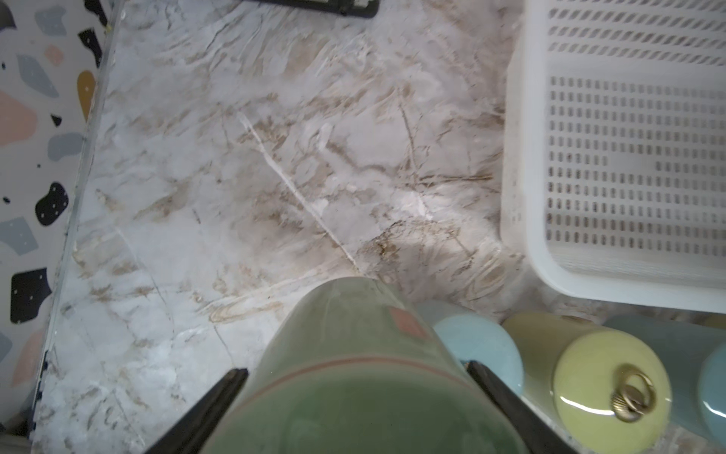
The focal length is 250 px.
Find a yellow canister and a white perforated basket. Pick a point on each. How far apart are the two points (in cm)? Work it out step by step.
Yellow canister: at (596, 379), depth ~ 16.7 cm
White perforated basket: at (613, 188), depth ~ 27.0 cm
Gap in the image plane ~ 17.8 cm
Depth gap = 27.0 - 16.7 = 10.3 cm
Straight-line distance = sqrt(gap in the image plane**2 + depth gap**2) = sqrt(17.8**2 + 10.3**2) = 20.6 cm
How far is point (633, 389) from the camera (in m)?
0.164
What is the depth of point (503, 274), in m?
0.265
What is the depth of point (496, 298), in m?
0.263
